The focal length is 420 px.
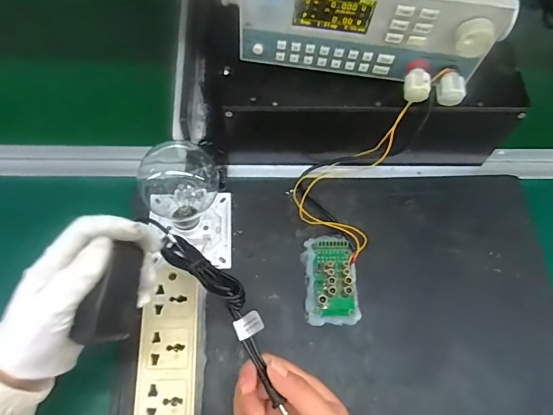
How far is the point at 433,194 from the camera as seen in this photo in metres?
0.496

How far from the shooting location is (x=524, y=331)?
16.35 inches

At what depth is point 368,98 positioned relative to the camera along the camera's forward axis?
43.8 centimetres

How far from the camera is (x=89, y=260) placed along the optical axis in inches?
10.95

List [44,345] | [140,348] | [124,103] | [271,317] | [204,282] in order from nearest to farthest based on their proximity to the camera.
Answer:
1. [44,345]
2. [204,282]
3. [140,348]
4. [271,317]
5. [124,103]

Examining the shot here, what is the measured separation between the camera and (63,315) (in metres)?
0.271

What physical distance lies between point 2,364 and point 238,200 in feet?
0.892

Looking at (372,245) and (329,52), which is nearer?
(329,52)

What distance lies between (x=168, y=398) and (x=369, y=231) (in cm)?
26.6

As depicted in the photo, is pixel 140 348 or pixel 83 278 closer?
pixel 83 278

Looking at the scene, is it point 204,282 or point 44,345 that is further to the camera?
point 204,282

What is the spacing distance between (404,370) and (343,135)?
0.321 m

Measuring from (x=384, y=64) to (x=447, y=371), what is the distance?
0.294m

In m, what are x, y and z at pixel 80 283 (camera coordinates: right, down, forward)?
(-0.131, 0.051, 0.274)

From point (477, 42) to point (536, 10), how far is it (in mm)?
432

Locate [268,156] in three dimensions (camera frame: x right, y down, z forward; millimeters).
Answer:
(-10, -60, 506)

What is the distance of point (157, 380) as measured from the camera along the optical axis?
0.357m

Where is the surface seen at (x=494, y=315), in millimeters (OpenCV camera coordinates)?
(217, 109, 423)

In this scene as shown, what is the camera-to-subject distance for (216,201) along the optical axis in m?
0.462

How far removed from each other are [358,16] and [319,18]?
32 millimetres

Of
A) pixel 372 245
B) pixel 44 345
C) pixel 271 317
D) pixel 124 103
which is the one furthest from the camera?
pixel 124 103

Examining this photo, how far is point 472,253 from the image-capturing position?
45.9 centimetres

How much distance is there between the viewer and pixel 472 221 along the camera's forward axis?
0.479m
